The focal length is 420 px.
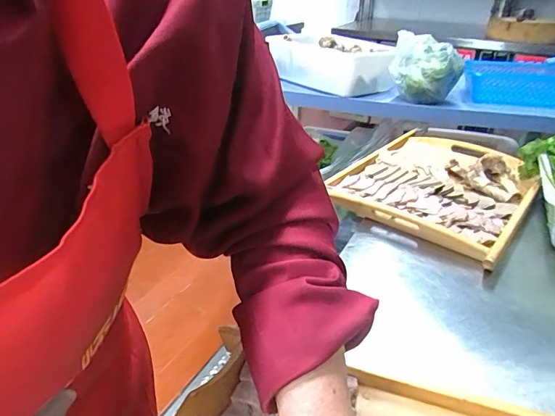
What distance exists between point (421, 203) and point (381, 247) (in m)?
0.12

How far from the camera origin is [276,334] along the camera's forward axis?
25.8 centimetres

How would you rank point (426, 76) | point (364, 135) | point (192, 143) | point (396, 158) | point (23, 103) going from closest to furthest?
point (23, 103), point (192, 143), point (396, 158), point (426, 76), point (364, 135)

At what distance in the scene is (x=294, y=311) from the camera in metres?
0.26

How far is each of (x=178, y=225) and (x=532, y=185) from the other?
0.73 meters

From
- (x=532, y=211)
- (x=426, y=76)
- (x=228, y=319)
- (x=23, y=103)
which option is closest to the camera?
(x=23, y=103)

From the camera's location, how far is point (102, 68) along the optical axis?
0.18 m

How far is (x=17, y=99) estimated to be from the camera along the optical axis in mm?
154

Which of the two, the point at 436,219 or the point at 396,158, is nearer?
the point at 436,219

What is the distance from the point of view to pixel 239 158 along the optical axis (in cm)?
26.4

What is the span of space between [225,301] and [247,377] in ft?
4.33

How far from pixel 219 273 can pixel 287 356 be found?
149.6 cm

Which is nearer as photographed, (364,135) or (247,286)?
(247,286)

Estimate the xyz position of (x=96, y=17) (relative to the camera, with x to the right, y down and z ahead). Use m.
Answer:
(-0.074, -0.078, 0.172)

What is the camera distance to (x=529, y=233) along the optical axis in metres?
0.69

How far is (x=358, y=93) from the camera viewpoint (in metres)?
1.13

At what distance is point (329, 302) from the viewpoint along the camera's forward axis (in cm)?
26.4

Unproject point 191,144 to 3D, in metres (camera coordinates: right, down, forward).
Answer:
(-0.051, -0.038, 0.249)

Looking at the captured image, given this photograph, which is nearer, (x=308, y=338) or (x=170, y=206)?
(x=308, y=338)

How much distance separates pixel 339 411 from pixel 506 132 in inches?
66.16

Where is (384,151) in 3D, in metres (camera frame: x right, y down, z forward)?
(0.228, -0.119, 0.890)

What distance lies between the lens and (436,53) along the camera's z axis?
3.317 ft

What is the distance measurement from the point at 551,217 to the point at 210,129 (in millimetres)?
600
